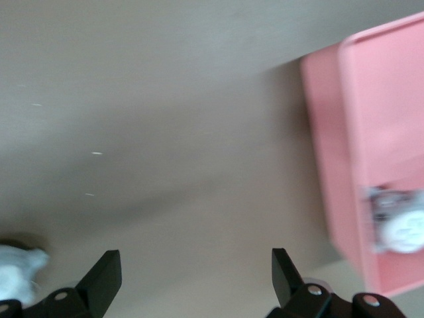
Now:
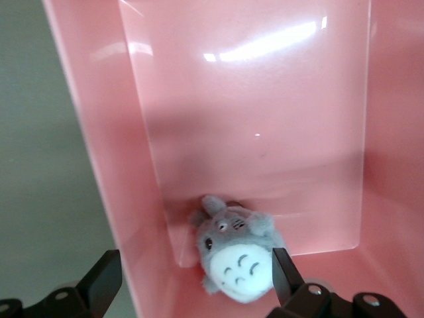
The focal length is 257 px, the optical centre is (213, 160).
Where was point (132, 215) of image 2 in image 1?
[351, 207]
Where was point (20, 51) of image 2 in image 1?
[239, 110]
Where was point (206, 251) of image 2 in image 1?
[382, 223]
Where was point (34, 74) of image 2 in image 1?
[248, 124]
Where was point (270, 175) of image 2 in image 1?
[403, 163]
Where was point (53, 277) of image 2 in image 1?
[248, 275]
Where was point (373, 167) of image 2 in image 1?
out of view
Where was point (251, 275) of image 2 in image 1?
out of view
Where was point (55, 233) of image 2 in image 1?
[252, 239]
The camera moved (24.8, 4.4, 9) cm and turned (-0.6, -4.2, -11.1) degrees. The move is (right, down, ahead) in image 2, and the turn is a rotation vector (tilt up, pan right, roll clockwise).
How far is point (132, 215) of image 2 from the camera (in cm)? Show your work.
Match in image 1: (351, 207)
Lens distortion: small
With the camera's turn undone = (351, 207) rotated by (0.6, 4.2, 11.1) degrees = (364, 235)
Parallax in x = 364 − 132 = 232 px
Pixels from centre = 364 − 213 = 151 px
Depth = (focal length × move right − pixels from centre × move ahead) / parallax = (257 × 24.8 − 151 × 9) / 232 = (6373.6 − 1359) / 232 = 5014.6 / 232 = 21.6 cm
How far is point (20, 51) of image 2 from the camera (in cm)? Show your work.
Match in image 1: (239, 110)
Lens distortion: small
With the camera's turn undone = (239, 110) rotated by (0.6, 4.2, 11.1) degrees = (268, 114)
Parallax in x = 268 − 20 = 248 px
Pixels from centre = 268 − 213 = 55 px
Depth = (focal length × move right − pixels from centre × move ahead) / parallax = (257 × 24.8 − 55 × 9) / 248 = (6373.6 − 495) / 248 = 5878.6 / 248 = 23.7 cm
